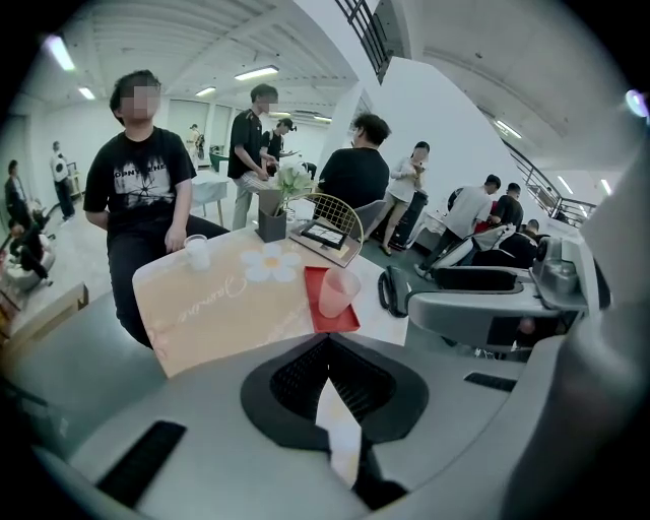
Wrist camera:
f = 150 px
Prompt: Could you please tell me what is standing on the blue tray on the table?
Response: The tray is red, not blue; a translucent pinkish cup is on it.

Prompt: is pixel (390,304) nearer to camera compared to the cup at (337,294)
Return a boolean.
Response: False

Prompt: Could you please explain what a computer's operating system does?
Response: It manages the computer's hardware and lets other programs run on it.

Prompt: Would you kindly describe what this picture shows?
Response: A wide-angle view from a gripper shows a table with cups, a tray and a vase of white flowers, with several people sitting and standing around a bright, white-walled room.

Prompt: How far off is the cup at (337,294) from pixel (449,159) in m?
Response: 3.51 m

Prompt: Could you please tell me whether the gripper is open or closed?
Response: The gripper looks closed, as its black ribbed fingers appear to meet at their tips.

